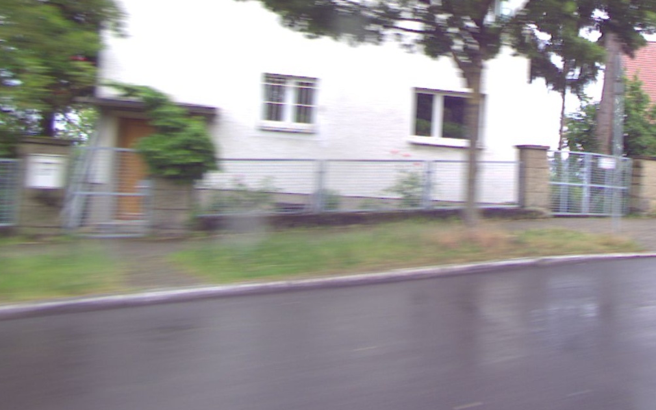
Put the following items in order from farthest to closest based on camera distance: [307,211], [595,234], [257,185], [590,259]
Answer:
[257,185], [307,211], [595,234], [590,259]

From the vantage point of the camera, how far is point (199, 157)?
36.4 ft

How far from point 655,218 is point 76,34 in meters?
12.6

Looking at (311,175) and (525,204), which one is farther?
(311,175)

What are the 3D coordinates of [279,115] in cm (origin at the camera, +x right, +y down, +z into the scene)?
(-105, -193, 1457)

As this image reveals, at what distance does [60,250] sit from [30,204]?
9.41ft

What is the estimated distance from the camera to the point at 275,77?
14.7m

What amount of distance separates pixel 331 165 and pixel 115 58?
5.03 m

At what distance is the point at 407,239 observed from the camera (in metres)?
8.89

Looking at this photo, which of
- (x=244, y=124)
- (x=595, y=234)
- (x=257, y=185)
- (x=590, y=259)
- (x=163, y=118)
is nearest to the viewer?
(x=590, y=259)

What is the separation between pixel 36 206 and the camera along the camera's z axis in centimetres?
1035

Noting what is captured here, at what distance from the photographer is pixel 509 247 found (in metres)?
8.55

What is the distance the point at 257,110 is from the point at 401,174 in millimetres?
3525

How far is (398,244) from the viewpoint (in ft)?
28.3

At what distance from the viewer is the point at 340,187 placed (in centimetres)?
1473

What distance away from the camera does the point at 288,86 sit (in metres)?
14.6

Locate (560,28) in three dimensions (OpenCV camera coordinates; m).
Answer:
(4.02, -2.94, 10.45)

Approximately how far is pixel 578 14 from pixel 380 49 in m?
5.56

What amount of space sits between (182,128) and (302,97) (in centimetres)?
674

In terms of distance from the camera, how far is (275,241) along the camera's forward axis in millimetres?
8294

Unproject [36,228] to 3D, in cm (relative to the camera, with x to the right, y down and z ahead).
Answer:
(-422, 29, 1035)

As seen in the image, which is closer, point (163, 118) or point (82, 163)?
point (163, 118)

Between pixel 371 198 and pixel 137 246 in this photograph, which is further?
pixel 371 198
